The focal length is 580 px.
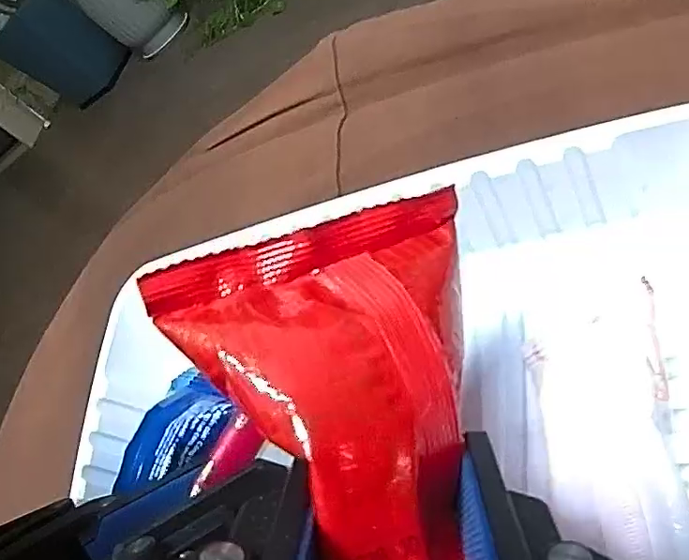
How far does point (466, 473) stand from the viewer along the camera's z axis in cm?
10.2

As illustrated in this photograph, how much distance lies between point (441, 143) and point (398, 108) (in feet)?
0.122

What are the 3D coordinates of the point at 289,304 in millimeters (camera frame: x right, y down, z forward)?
(-11, 5, 111)

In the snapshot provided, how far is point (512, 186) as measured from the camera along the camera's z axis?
17.8 centimetres

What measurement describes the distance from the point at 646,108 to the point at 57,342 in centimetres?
37.7

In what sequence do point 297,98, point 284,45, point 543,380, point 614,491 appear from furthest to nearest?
point 284,45 > point 297,98 > point 543,380 > point 614,491

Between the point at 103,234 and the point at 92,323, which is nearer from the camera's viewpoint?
the point at 92,323

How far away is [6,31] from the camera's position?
1867mm

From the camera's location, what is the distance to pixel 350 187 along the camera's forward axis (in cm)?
25.7

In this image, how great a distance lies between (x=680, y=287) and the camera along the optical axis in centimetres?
14.9

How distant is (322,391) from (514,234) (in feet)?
0.364

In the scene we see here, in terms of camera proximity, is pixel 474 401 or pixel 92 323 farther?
pixel 92 323

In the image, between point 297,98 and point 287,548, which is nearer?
point 287,548

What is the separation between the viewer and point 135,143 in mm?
1734

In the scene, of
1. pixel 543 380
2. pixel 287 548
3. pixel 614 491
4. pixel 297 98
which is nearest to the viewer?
pixel 287 548

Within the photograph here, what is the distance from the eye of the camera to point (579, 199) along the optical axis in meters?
0.171

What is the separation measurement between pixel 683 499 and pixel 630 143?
10.3cm

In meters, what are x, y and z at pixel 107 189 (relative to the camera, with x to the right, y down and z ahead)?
(-0.753, -0.287, 1.704)

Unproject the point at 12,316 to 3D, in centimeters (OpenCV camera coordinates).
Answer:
(-117.5, 11.7, 179.2)

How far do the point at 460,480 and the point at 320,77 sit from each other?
24.8cm

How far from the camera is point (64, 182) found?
2016mm

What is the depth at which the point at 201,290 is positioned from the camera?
0.381ft

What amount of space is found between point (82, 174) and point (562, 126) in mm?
2038
